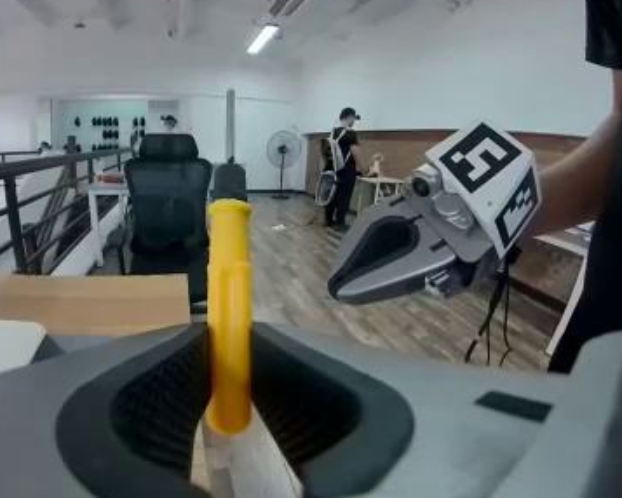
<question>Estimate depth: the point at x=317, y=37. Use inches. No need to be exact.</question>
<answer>about 149 in</answer>
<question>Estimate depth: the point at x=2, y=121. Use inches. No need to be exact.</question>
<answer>about 91 in</answer>
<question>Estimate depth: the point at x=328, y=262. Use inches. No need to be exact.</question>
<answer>about 108 in</answer>
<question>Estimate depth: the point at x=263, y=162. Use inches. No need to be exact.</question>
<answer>about 207 in</answer>
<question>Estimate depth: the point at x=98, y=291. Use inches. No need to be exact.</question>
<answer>about 19 in</answer>
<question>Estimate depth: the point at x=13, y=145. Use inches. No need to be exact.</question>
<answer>about 104 in</answer>
